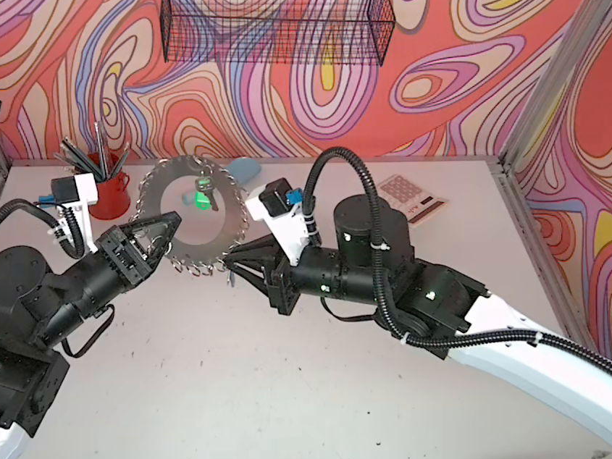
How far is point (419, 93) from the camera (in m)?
1.17
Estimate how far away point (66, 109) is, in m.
1.17
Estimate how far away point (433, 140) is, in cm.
126.3
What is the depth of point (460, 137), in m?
1.26
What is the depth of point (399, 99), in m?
1.17
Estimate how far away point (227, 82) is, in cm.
113.9
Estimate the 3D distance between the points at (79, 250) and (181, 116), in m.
0.69
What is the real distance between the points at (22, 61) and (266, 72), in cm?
50.1
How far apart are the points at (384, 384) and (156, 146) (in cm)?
71.8
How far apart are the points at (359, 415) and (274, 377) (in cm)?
15.2
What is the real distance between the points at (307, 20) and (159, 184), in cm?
57.2
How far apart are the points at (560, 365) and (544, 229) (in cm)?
81.4
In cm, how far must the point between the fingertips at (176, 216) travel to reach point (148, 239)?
4.4
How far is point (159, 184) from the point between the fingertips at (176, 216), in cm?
4.7
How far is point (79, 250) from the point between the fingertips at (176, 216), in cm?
12.7
